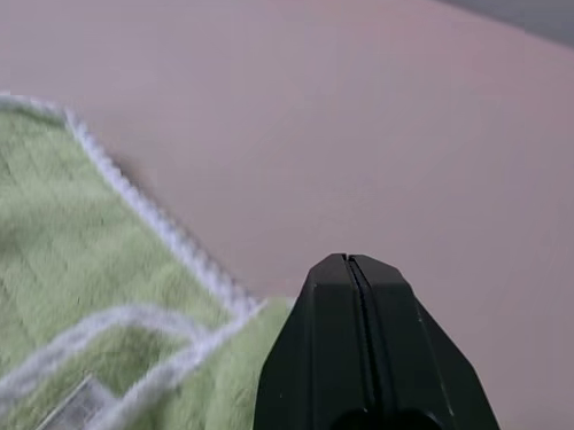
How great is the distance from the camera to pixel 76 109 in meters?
0.29

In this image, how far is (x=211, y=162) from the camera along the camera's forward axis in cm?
26.3

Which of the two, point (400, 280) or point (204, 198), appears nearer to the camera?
point (400, 280)

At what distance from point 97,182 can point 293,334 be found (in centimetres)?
20.2

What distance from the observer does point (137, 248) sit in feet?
0.67

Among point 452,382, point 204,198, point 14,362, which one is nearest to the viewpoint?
point 452,382

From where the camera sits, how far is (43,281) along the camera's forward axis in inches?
7.36

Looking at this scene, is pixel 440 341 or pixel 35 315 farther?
pixel 35 315

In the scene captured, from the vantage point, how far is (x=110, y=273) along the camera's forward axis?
0.628 feet

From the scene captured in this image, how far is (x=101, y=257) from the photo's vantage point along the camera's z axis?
197mm

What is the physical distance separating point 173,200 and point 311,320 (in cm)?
18.1

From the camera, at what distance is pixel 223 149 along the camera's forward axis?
273 millimetres

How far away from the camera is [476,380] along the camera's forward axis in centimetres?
6.3

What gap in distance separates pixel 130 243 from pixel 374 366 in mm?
165

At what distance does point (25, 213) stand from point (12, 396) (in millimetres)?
106

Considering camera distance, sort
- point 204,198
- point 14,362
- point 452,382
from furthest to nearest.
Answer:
point 204,198, point 14,362, point 452,382

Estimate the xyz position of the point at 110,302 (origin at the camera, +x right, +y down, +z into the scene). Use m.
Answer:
(-0.070, 0.035, 0.181)

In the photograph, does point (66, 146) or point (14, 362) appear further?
point (66, 146)

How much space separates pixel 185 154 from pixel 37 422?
0.17m

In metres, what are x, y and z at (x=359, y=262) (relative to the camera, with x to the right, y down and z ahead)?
(0.014, 0.009, 0.086)

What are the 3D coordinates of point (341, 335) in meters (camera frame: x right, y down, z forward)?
(0.008, 0.017, 0.065)

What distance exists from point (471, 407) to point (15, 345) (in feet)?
0.54

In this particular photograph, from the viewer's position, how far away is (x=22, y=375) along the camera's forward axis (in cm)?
13.9
